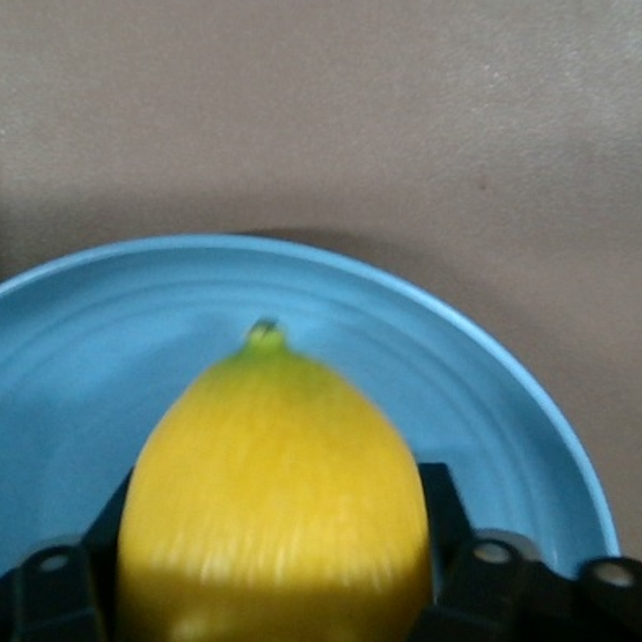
does the gripper need to shift right to line up with the blue plate at pixel column 0, row 432
Reply YES or NO. NO
The distance from the gripper fingertips to the lemon at pixel column 272, row 530 is what? Reply in plain English. About 6.2 cm.
In the wrist camera image, does the gripper need to move up or down to point straight at the blue plate at pixel column 0, row 432? Reply in plain English. Move up in the image.
